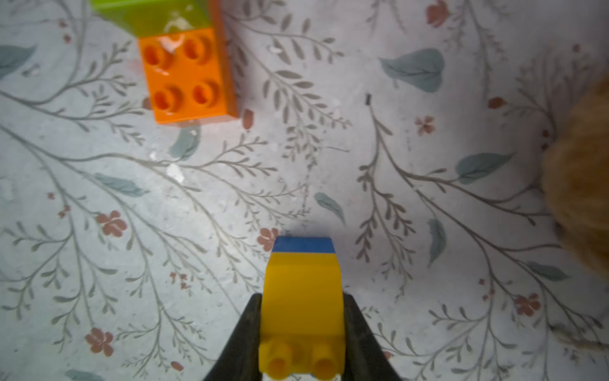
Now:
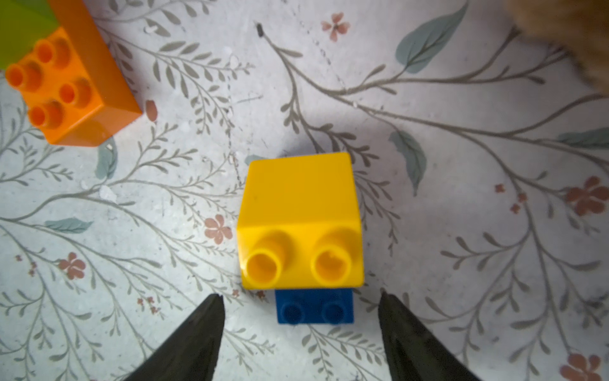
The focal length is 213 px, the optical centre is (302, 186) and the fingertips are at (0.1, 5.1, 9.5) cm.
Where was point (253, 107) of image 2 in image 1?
[338, 156]
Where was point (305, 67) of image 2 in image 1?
[390, 144]
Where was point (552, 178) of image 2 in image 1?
[513, 286]
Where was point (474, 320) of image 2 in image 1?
[430, 361]
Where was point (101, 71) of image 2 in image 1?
[226, 76]
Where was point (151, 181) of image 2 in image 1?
[223, 178]
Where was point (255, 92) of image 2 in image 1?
[344, 146]
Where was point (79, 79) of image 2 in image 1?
[212, 82]
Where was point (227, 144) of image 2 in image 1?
[304, 176]
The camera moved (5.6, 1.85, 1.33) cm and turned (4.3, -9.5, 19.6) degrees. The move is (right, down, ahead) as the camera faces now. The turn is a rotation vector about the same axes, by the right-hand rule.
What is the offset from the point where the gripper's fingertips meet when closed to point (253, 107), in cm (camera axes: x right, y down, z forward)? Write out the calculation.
Same point in image 1: (338, 156)
Lens distortion: small
Corrected for the turn = (338, 156) rotated by (-4.3, 9.5, -19.6) degrees = (364, 154)
Parallax in x = 364 - 253 = 111 px
Pixels from centre = 364 - 302 = 62 px
Depth = (focal length * move right - pixels from centre * move ahead) / parallax = (213 * 5.6 - 62 * 1.33) / 111 = (1192.8 - 82.46) / 111 = 1110.34 / 111 = 10.0 cm
Right of the camera ≈ -2.3 cm
Down from the camera ≈ -3.5 cm
Offset = (right, down, depth) - fingertips = (-2.3, -3.5, 10.0) - (0.1, 5.1, 9.5) = (-2.4, -8.6, 0.5) cm
Is that point where the fingertips would close? no
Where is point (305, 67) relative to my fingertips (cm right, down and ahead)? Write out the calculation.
Same point in image 1: (390, 144)
Lens distortion: small
Corrected for the turn = (390, 144) rotated by (-4.3, 9.5, -19.6) degrees = (414, 123)
Parallax in x = 414 - 305 = 109 px
Pixels from centre = 414 - 302 = 112 px
Depth = (focal length * move right - pixels from centre * move ahead) / parallax = (213 * 5.6 - 112 * 1.33) / 109 = (1192.8 - 148.96) / 109 = 1043.84 / 109 = 9.6 cm
Right of the camera ≈ 0.1 cm
Down from the camera ≈ -5.0 cm
Offset = (right, down, depth) - fingertips = (0.1, -5.0, 9.6) - (0.1, 5.1, 9.5) = (0.0, -10.1, 0.1) cm
Is that point where the fingertips would close? no
